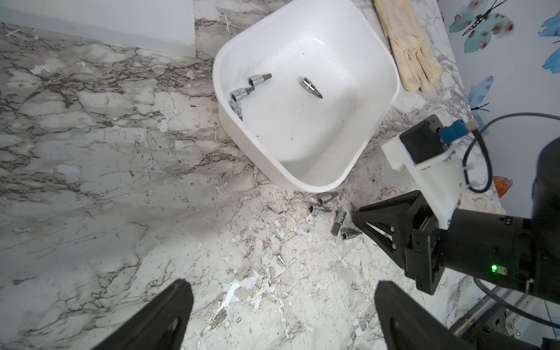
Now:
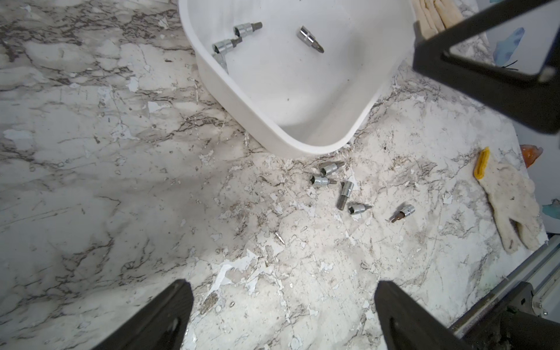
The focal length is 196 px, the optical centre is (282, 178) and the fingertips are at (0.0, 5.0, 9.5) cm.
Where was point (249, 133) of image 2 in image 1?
[258, 167]
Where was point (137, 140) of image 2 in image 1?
[165, 174]
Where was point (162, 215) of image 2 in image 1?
[182, 239]
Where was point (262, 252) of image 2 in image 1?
[266, 272]
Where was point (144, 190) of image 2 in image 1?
[168, 217]
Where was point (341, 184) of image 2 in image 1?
[335, 212]
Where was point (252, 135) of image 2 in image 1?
[260, 169]
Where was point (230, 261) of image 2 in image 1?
[238, 281]
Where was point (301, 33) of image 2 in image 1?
[304, 83]
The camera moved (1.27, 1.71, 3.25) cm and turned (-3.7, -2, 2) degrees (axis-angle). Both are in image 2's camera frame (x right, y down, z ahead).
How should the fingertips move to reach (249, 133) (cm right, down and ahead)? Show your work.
In image 1: (258, 167)
Lens distortion: small
Corrected for the turn = (258, 167) rotated by (3.7, 2, -2) degrees = (264, 155)
Shift in y = 155 - 133 = 22 px
Pixels from centre = 155 - 178 = -23 px
Depth = (focal length * move down - pixels from centre * move ahead) / shift = (196 * 1.71 - (-23) * 3.25) / 22 = (335.16 - (-74.75)) / 22 = 409.91 / 22 = 18.6 cm
Right of the camera: about -3.1 cm
Down from the camera: about -4.0 cm
From the fingertips = (right, down, depth) - fingertips = (-3.1, -4.0, 18.6) - (0.0, 5.0, 9.5) = (-3.1, -9.0, 9.1) cm
Between the fingers? no
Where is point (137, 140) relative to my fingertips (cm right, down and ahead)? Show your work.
In image 1: (165, 174)
Lens distortion: small
Corrected for the turn = (165, 174) rotated by (3.7, 2, -2) degrees = (174, 165)
Shift in x = 174 - 137 = 37 px
Pixels from centre = 174 - 282 = -108 px
Depth = (focal length * move right - pixels from centre * move ahead) / shift = (196 * 1.27 - (-108) * 3.25) / 37 = (248.92 - (-351)) / 37 = 599.92 / 37 = 16.2 cm
Right of the camera: about -12.0 cm
Down from the camera: about -2.9 cm
From the fingertips = (right, down, depth) - fingertips = (-12.0, -2.9, 16.2) - (0.0, 5.0, 9.5) = (-12.0, -7.9, 6.7) cm
Between the fingers? no
